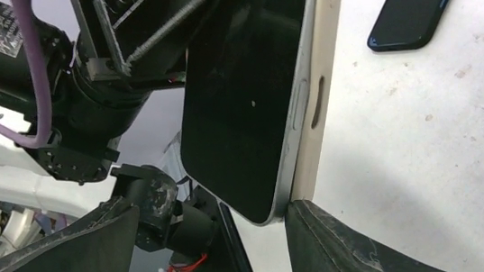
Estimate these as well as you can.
### Where is the phone at (248, 76) left-right relative to the gripper fingers, and how far, in cm?
1.5 centimetres right or so.

